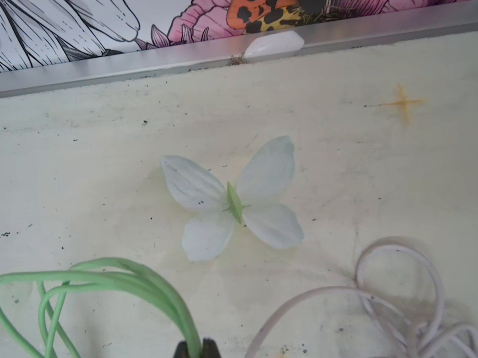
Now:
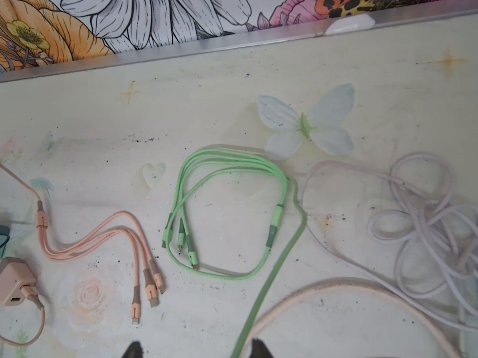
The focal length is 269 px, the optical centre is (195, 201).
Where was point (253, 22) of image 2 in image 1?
[146, 38]
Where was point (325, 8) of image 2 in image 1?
[240, 20]
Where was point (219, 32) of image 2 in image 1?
[99, 50]
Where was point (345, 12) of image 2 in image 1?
[265, 27]
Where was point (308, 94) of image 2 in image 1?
[233, 152]
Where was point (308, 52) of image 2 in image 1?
[226, 87]
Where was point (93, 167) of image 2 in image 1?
out of view
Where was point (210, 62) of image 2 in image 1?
[88, 100]
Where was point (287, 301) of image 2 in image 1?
out of view
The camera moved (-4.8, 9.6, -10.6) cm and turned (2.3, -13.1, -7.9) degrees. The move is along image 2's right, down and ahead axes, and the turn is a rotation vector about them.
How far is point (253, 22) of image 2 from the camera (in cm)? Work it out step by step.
Match in image 1: (146, 38)
Lens distortion: small, but non-square pixels can throw off triangulation
Depth ≈ 37.4 cm
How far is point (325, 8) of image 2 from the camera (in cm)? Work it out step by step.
Match in image 1: (240, 20)
Lens distortion: small, but non-square pixels can throw off triangulation
Depth ≈ 34.1 cm
